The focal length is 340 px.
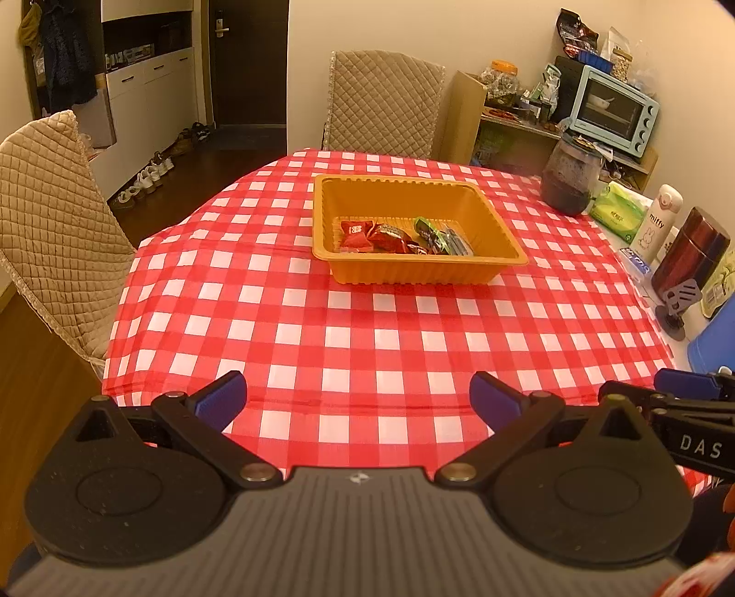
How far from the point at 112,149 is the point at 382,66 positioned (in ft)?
5.86

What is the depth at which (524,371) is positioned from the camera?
363mm

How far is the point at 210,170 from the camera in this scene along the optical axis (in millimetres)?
2296

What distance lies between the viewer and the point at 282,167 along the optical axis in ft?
2.21

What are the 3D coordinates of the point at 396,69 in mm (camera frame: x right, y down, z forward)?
(141, -826, 1083)

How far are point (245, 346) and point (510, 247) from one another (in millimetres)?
362

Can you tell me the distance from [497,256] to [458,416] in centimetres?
24.8

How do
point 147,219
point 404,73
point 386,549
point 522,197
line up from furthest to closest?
1. point 147,219
2. point 404,73
3. point 522,197
4. point 386,549

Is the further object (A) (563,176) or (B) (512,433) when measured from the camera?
(A) (563,176)

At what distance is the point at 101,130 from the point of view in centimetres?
155.0

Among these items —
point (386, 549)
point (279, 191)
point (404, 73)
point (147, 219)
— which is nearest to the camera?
point (386, 549)

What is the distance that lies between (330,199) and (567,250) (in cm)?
44.1

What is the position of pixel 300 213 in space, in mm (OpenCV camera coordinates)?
(-97, -128, 553)

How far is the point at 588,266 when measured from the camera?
522 mm

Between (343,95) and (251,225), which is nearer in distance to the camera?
(251,225)

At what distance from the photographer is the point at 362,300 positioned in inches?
16.74

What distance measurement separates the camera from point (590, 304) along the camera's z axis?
0.46m

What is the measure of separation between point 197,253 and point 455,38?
1378 millimetres

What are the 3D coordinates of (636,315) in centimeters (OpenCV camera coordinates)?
(47.9, 4.3, 44.6)

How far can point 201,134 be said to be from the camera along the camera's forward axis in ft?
8.60

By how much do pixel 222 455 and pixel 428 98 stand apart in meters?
1.37

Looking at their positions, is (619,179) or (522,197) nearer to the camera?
(522,197)

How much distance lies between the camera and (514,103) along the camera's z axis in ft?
3.80
